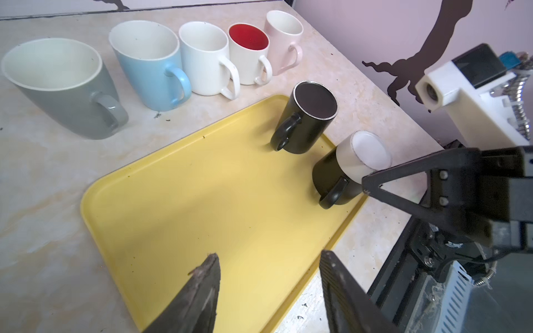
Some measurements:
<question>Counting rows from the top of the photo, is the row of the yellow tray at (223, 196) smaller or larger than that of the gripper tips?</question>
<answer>The row number is smaller for the yellow tray at (223, 196).</answer>
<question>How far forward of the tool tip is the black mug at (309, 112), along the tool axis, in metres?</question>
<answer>0.217m forward.</answer>
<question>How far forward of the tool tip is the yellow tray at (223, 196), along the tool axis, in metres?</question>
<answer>0.167m forward.</answer>
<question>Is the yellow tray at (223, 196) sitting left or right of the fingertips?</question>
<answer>Going by the photo, left.</answer>
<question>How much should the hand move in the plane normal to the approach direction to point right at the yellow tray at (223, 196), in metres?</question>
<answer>It's 0.069m to the left and 0.086m down.</answer>
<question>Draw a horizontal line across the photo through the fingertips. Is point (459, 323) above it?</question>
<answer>No.</answer>
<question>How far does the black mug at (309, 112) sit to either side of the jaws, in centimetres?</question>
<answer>Just about 6.2cm to the right.</answer>
